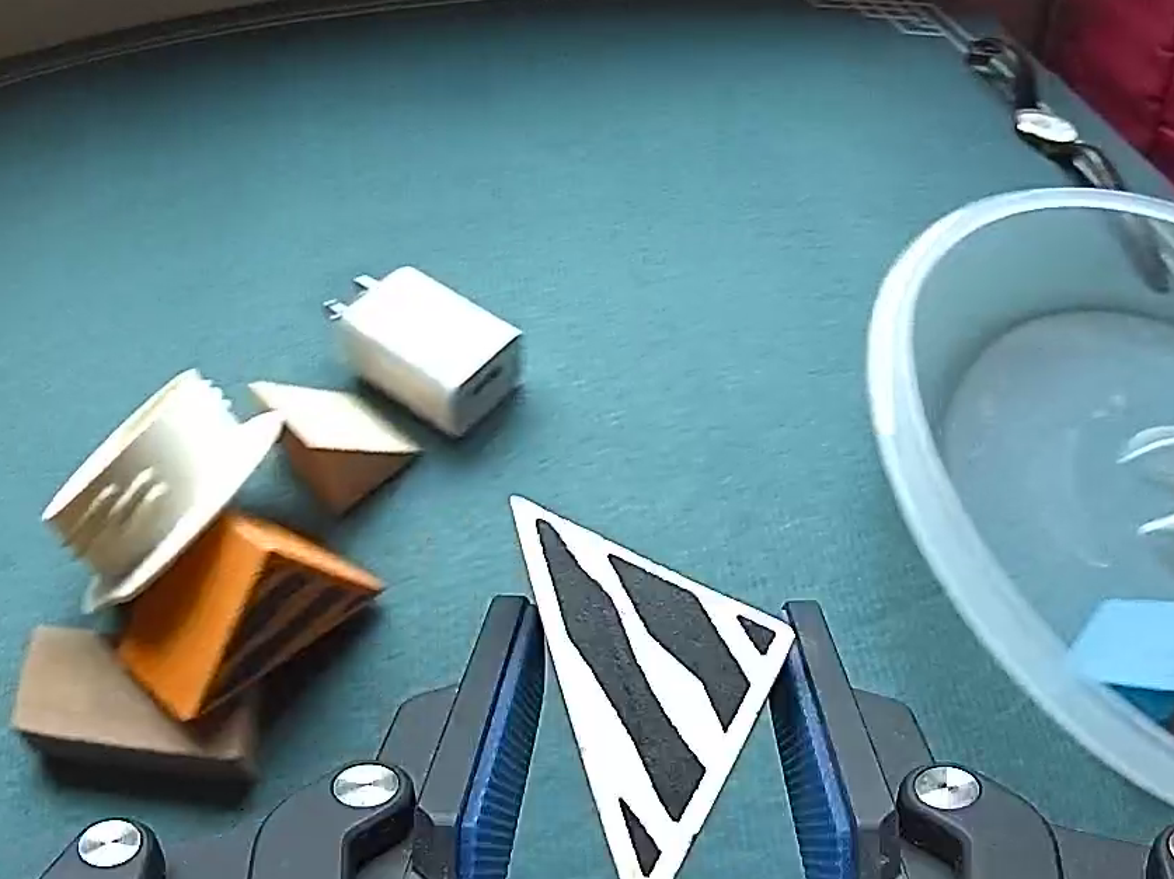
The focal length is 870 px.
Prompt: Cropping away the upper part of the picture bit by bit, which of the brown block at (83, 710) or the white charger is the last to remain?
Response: The brown block.

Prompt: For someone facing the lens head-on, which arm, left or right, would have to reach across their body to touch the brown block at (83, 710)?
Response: Left.

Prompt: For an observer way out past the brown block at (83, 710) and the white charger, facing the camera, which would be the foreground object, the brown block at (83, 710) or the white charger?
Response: The white charger.

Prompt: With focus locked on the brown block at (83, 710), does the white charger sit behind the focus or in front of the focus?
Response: Behind the focus.

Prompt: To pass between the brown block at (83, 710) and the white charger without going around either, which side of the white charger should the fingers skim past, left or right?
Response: Left.

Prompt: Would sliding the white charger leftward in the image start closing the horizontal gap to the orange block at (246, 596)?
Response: Yes.

